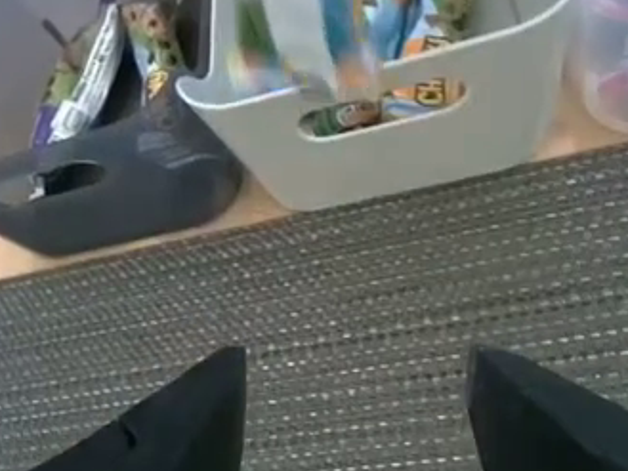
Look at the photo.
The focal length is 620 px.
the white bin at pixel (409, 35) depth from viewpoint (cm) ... 27.8
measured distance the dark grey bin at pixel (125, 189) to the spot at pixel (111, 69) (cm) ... 11.5
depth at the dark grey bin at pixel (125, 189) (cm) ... 25.6
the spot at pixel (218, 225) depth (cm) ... 28.7
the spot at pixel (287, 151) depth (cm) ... 23.2
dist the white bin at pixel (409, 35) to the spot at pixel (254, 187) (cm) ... 9.6
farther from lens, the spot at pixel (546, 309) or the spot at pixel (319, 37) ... spot at pixel (546, 309)
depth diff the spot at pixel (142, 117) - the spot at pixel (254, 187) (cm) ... -7.0
